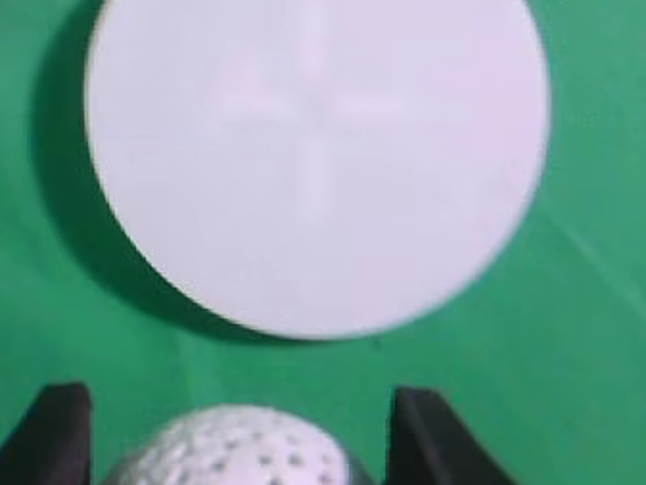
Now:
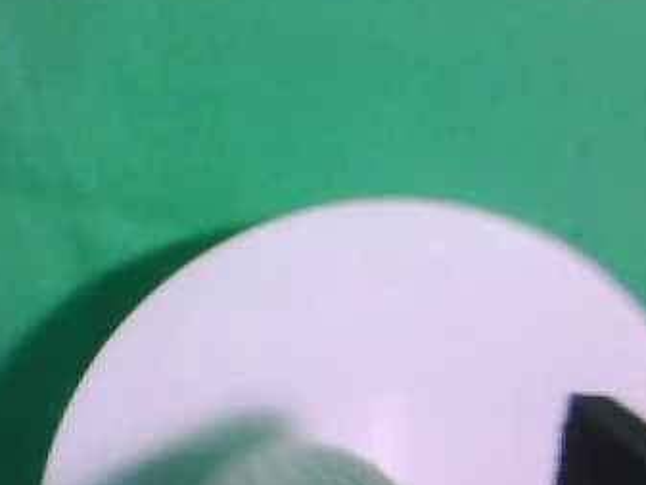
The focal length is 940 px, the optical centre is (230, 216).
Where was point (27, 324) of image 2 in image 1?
out of view
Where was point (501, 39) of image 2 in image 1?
out of view
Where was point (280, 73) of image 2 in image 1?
out of view
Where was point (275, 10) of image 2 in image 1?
out of view
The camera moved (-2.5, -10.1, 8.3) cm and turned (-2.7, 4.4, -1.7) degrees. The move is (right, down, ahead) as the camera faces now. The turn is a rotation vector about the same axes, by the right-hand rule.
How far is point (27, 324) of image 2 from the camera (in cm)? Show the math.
Same point in image 1: out of view, so can't triangulate
Depth by eye ~ 18.8 cm
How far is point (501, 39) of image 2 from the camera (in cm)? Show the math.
Same point in image 1: out of view, so can't triangulate
Depth by eye ~ 17.6 cm
